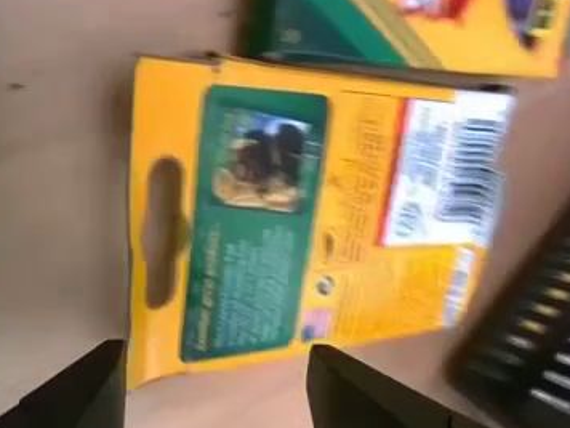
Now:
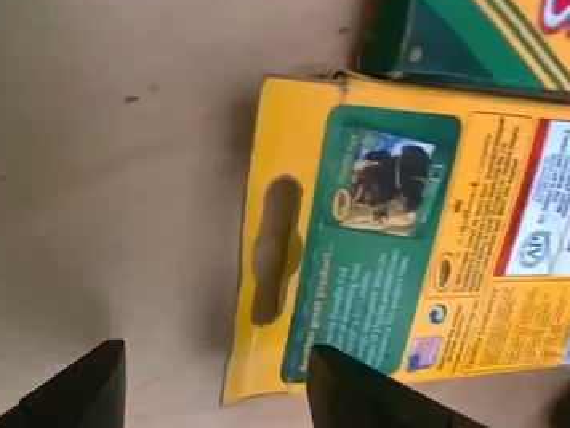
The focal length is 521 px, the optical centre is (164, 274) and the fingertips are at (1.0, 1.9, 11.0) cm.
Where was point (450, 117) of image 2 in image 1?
[319, 96]
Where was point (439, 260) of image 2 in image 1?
[322, 234]
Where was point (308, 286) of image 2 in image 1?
[198, 265]
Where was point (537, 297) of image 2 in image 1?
[413, 264]
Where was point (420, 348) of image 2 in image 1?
[311, 320]
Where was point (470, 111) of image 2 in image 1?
[337, 90]
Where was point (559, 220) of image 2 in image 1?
[426, 192]
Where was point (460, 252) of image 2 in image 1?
[340, 225]
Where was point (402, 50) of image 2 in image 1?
[274, 32]
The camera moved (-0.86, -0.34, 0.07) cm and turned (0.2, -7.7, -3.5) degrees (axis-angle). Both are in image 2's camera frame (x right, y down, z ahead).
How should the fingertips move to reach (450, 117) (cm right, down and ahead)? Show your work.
In image 1: (319, 96)
Lens distortion: small
Corrected for the turn = (319, 96) rotated by (-0.2, 7.7, 3.5) degrees = (410, 101)
Disparity in x = 410 - 450 = -40 px
Pixels from centre = 410 - 164 = 246 px
Depth = (focal length * move right - pixels from centre * move ahead) / disparity = (521 * (-0.86) - 246 * 0.07) / (-40) = (-448.06 - 17.22) / (-40) = -465.28 / (-40) = 11.6 cm
Right of the camera = (x - centre x) * depth / focal length = (450 - 164) * 11.6 / 521 = 6.4 cm
Down from the camera = (y - centre y) * depth / focal length = (117 - 274) * 11.6 / 521 = -3.5 cm
From the fingertips = (right, down, depth) - fingertips = (6.4, -3.5, 11.6) - (1.0, 1.9, 11.0) = (5.4, -5.4, 0.6) cm
Between the fingers? no
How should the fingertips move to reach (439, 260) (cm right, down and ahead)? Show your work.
In image 1: (322, 234)
Lens distortion: small
Corrected for the turn = (322, 234) rotated by (-0.2, 7.7, 3.5) degrees = (404, 246)
Disparity in x = 404 - 439 = -35 px
Pixels from centre = 404 - 164 = 240 px
Depth = (focal length * move right - pixels from centre * move ahead) / disparity = (521 * (-0.86) - 240 * 0.07) / (-35) = (-448.06 - 16.8) / (-35) = -464.86 / (-35) = 13.3 cm
Right of the camera = (x - centre x) * depth / focal length = (439 - 164) * 13.3 / 521 = 7.0 cm
Down from the camera = (y - centre y) * depth / focal length = (260 - 274) * 13.3 / 521 = -0.4 cm
From the fingertips = (right, down, depth) - fingertips = (7.0, -0.4, 13.3) - (1.0, 1.9, 11.0) = (6.0, -2.3, 2.3) cm
Between the fingers? no
